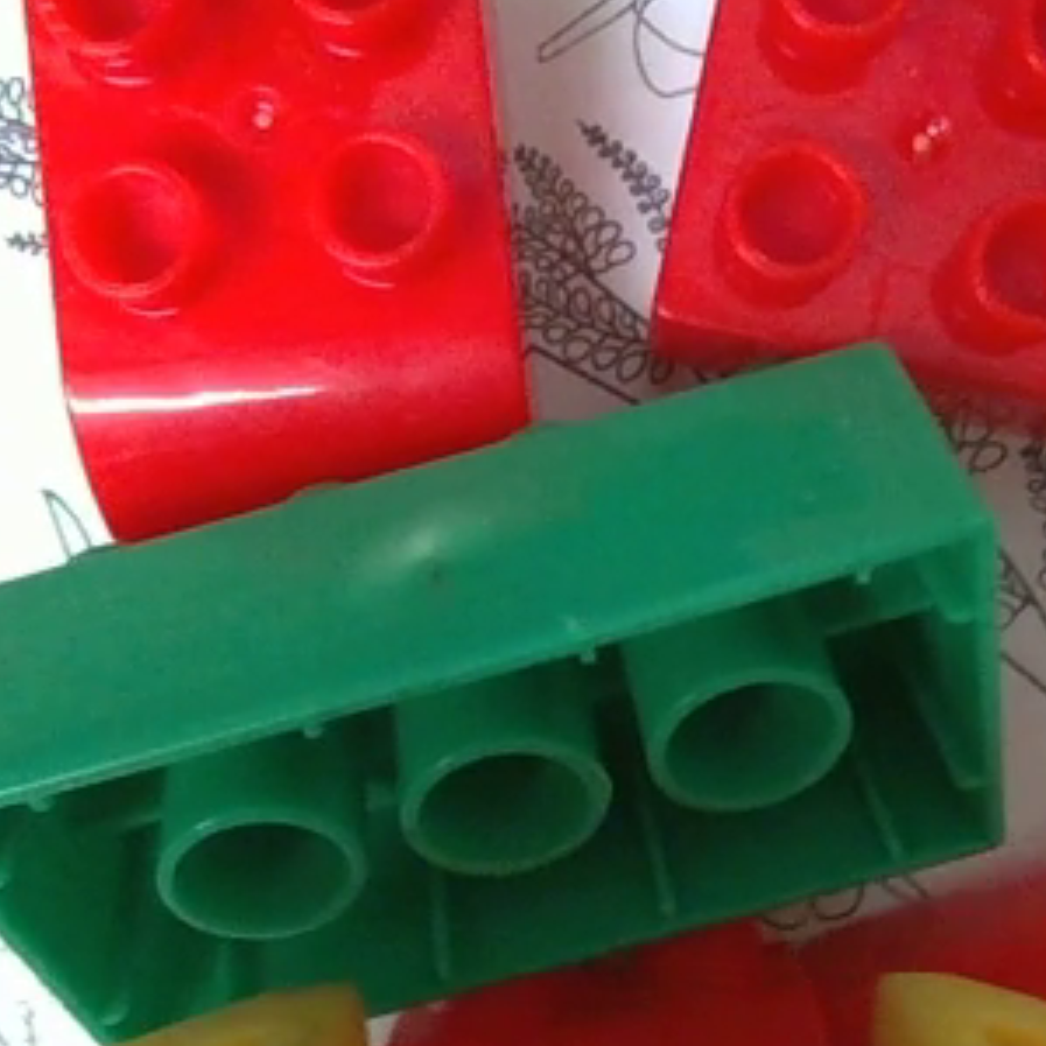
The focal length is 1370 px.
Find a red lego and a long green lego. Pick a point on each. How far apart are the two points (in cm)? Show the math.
Red lego: at (264, 89), depth ≈ 9.3 cm
Long green lego: at (561, 697), depth ≈ 8.5 cm
Gap in the image plane ≈ 4.5 cm
Depth gap = 9.3 - 8.5 = 0.8 cm
Distance = √(gap in the image plane² + depth gap²) = √(4.5² + 0.8²) = 4.6 cm
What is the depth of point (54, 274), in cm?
9.2
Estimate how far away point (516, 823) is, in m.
0.091
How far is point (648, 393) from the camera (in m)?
0.111
